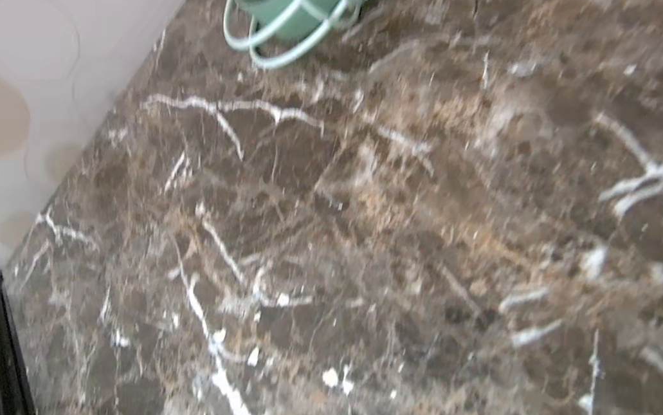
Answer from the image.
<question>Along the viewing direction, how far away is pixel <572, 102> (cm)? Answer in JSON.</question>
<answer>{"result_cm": 23.2}</answer>
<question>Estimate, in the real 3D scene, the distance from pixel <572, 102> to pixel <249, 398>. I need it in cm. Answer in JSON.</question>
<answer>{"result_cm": 25.0}</answer>
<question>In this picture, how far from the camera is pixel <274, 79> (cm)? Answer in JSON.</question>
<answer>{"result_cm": 40.2}</answer>
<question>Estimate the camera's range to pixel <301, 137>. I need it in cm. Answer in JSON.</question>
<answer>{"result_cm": 34.8}</answer>
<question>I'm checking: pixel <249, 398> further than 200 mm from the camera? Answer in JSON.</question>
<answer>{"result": true}</answer>
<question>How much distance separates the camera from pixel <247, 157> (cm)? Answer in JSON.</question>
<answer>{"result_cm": 37.8}</answer>
